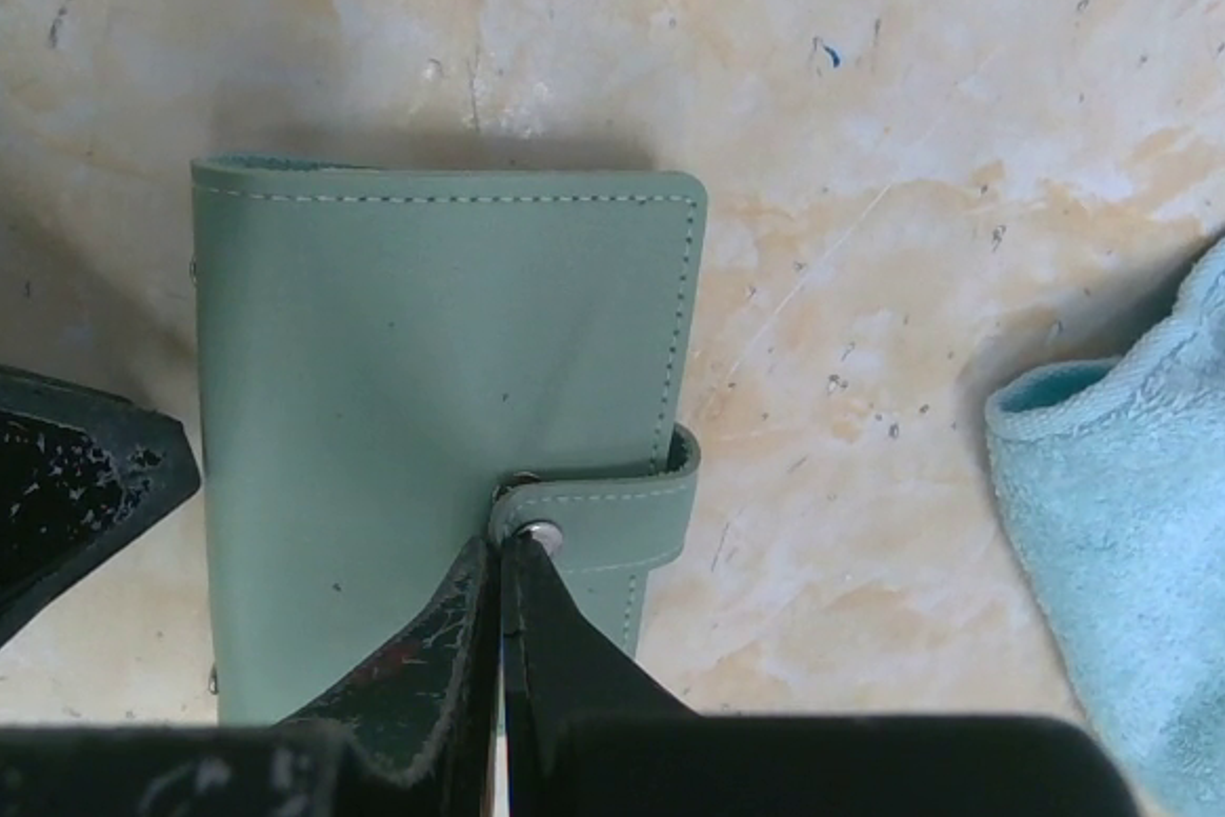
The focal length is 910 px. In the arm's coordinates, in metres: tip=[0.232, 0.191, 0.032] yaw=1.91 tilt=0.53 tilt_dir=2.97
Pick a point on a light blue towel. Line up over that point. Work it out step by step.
Light blue towel: pixel (1209, 462)
Going straight down, the gripper lands at: (478, 495)
Error right in the picture ≈ 0.146 m
Error up in the picture ≈ 0.000 m
Picture right, in the arm's axes = (cos(yaw), sin(yaw)) = (cos(1.91), sin(1.91)) = (-0.333, 0.943)
Picture up, in the arm's axes = (-sin(yaw), cos(yaw)) = (-0.943, -0.333)
Move = error right · picture right + error up · picture up = 0.146 · (-0.333, 0.943) + 0.000 · (-0.943, -0.333) = (-0.049, 0.138) m
Goal = tip + move = (0.232, 0.191) + (-0.049, 0.138) = (0.183, 0.329) m
Distance to move = √((-0.049)² + 0.138²) = 0.146 m
Already lined up (within 0.02 m)? 0.146 ≥ 0.02, so no
